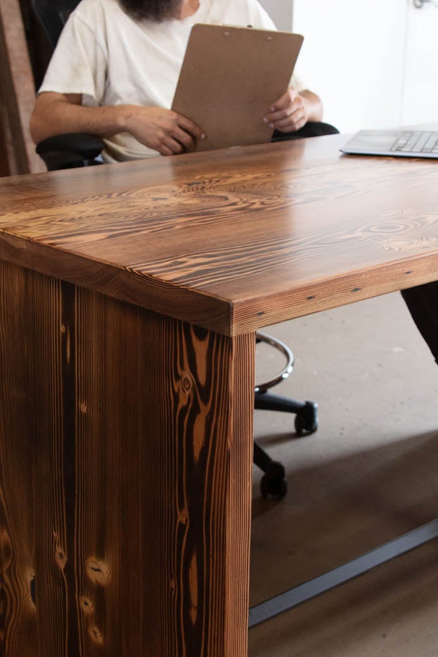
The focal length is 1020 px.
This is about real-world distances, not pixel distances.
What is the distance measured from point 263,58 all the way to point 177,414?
127 cm

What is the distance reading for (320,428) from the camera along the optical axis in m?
2.64

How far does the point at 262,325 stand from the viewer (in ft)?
3.70

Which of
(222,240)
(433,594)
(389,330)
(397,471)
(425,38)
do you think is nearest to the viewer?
(222,240)

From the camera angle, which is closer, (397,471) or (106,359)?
(106,359)

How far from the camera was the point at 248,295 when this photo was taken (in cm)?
109

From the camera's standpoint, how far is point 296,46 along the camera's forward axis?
2.20 meters

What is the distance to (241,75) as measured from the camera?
7.42 ft

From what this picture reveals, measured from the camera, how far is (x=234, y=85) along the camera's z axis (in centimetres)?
229

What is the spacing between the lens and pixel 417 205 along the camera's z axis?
1.62 metres

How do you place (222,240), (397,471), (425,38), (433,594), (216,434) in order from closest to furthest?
(216,434) → (222,240) → (433,594) → (397,471) → (425,38)

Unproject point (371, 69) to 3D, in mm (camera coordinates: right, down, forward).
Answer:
(684, -1167, 4558)

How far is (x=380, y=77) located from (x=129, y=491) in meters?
3.71

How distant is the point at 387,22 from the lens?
4532 mm

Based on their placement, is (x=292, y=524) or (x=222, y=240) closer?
(x=222, y=240)

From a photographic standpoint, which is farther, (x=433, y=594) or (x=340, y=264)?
(x=433, y=594)

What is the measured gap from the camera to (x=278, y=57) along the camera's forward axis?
2.23 meters

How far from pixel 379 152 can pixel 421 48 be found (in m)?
2.87

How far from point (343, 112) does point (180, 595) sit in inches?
141

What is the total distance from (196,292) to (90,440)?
31 cm

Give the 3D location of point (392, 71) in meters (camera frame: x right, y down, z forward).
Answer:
(0.80, -1.19, 4.67)

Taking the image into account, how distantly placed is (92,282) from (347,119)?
3509 millimetres

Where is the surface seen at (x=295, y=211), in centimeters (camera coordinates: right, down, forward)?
(12, -18, 157)
